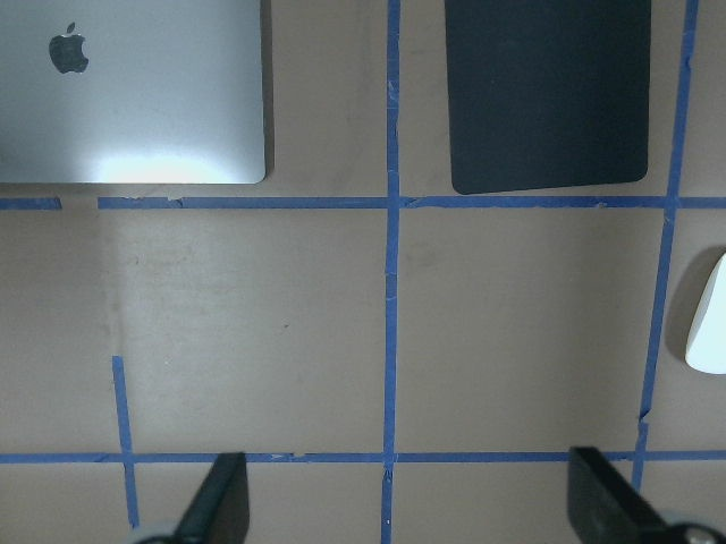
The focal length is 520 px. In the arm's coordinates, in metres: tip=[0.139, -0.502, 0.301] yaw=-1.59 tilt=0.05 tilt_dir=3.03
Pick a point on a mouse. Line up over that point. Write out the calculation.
Mouse: at (707, 337)
Spot straight below the gripper: (382, 287)
Offset right in the image ≈ 0.289 m
Offset up in the image ≈ -0.049 m
Image right, in the arm's axes = (cos(yaw), sin(yaw)) = (cos(-1.59), sin(-1.59)) = (-0.019, -1.000)
Image up, in the arm's axes = (-sin(yaw), cos(yaw)) = (1.000, -0.019)
Move = offset right × image right + offset up × image up = 0.289 × (-0.019, -1.000) + (-0.049) × (1.000, -0.019) = (-0.054, -0.288) m
Goal = tip + move = (0.139, -0.502) + (-0.054, -0.288) = (0.085, -0.790) m
Length of the move = √((-0.054)² + (-0.288)²) = 0.293 m
Already lined up (within 0.02 m)? 0.293 ≥ 0.02, so no
